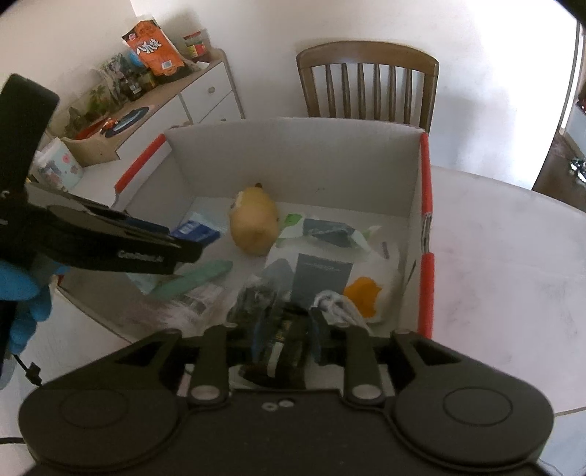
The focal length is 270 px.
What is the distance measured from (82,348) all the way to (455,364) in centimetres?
36.7

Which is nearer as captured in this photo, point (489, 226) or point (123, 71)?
point (489, 226)

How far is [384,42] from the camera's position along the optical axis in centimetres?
62.5

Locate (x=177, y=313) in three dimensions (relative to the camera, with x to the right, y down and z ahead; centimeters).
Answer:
(-9.0, 5.2, 20.8)

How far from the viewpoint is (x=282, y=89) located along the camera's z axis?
0.899 m

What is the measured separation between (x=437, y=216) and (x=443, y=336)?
135mm

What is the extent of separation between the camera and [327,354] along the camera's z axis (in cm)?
9.2

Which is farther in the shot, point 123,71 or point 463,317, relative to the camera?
point 123,71

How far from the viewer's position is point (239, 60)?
825mm

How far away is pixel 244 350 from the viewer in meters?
0.089

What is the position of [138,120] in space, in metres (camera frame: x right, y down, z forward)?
(-0.376, -0.330, 0.560)

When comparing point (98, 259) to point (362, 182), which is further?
point (362, 182)

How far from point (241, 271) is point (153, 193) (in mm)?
136

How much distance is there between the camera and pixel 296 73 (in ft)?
2.723

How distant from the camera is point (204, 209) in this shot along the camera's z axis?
13.24 inches

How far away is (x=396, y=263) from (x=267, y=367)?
0.127 meters

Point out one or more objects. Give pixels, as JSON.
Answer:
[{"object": "white cable", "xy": [339, 306]}]

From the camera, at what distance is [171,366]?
7.0 cm
